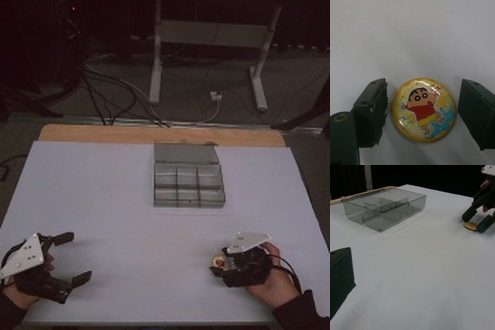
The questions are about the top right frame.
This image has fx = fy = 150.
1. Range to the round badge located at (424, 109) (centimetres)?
10.2 cm.
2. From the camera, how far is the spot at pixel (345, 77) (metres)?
0.115 m.
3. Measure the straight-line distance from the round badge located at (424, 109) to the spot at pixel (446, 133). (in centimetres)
2.1 cm.
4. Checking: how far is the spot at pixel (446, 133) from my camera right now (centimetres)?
9.9 cm.
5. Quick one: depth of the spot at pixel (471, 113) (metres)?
0.078 m.
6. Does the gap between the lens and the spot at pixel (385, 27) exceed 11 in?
No.
